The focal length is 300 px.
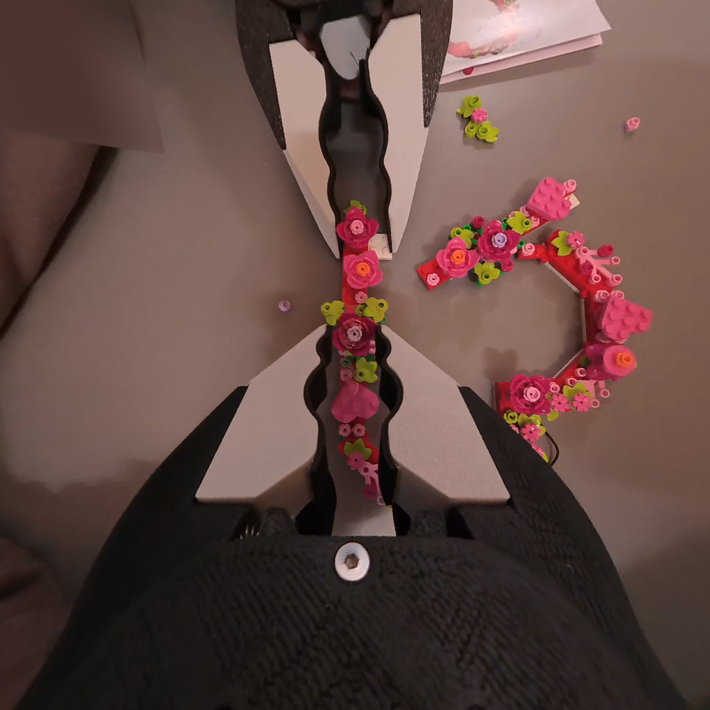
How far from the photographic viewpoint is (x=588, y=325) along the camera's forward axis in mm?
179

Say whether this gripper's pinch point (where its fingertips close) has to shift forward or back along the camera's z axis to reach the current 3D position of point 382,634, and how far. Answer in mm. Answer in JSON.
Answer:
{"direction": "back", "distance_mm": 111}

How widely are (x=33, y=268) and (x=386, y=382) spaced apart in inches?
10.30

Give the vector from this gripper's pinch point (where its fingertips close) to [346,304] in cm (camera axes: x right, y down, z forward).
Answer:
(-0.5, -1.8, 3.1)

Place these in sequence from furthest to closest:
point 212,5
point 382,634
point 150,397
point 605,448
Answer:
point 212,5
point 150,397
point 605,448
point 382,634

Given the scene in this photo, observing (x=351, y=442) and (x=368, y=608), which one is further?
(x=351, y=442)

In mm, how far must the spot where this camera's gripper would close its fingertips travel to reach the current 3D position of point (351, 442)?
72

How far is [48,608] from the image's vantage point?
184mm

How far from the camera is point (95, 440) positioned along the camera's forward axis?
196 millimetres

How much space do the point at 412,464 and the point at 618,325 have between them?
16.8 centimetres

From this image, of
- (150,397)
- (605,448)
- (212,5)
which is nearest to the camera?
(605,448)

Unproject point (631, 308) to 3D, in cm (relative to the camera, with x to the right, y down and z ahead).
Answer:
(15.3, -2.6, 16.4)

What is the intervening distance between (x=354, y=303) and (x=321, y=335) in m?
0.068

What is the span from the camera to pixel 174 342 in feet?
0.662

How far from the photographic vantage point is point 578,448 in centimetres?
17.6

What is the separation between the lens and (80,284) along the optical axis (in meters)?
0.212

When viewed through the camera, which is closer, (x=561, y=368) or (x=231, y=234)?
(x=561, y=368)

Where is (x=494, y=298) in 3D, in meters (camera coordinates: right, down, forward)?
(0.090, -0.036, 0.191)

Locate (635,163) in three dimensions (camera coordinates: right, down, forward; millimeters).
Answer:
(185, -126, 196)

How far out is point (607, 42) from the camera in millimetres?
208

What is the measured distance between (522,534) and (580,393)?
13.8 cm

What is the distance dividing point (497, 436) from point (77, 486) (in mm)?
254

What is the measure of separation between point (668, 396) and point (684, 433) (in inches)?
0.88

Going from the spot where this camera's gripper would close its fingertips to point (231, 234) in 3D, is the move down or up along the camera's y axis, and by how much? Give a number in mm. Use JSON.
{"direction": "up", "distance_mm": 71}

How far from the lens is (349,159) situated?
0.692 ft

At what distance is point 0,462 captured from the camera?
19.8 centimetres

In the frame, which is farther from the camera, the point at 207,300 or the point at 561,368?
the point at 207,300
